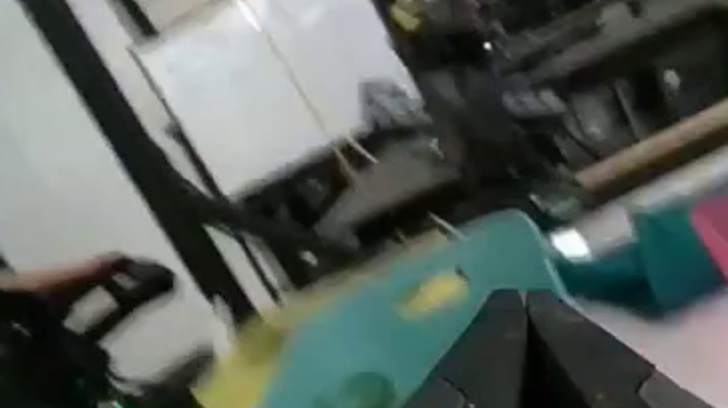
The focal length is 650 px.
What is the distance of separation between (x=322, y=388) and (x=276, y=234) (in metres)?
0.382

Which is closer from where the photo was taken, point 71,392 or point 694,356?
point 694,356

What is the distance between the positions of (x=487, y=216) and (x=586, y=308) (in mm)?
221

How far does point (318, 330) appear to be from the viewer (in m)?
0.486

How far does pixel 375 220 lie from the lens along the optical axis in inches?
46.03

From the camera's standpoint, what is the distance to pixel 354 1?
3553mm

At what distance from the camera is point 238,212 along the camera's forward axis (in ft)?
2.676

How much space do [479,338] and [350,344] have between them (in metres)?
0.423

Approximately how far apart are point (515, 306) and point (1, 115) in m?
3.307

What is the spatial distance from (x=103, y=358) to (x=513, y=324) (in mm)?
865

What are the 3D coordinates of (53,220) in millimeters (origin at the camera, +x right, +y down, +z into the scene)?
(-1312, 70, 3052)

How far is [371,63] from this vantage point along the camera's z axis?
357.6cm

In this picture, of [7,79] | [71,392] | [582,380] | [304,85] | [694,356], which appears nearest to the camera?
[582,380]

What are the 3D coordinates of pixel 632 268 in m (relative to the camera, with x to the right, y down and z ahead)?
(0.214, 0.051, 0.494)

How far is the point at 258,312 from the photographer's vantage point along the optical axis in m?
0.834

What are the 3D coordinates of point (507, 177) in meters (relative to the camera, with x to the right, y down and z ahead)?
(0.164, -0.029, 0.723)

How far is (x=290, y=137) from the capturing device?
3.696 m

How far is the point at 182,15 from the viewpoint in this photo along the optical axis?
380.2 cm

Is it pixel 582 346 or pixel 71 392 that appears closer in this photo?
pixel 582 346

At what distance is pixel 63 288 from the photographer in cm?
73.6

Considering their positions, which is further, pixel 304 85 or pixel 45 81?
pixel 304 85

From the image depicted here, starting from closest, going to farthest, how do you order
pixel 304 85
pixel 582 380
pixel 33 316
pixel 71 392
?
pixel 582 380 → pixel 33 316 → pixel 71 392 → pixel 304 85

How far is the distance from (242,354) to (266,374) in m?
0.044
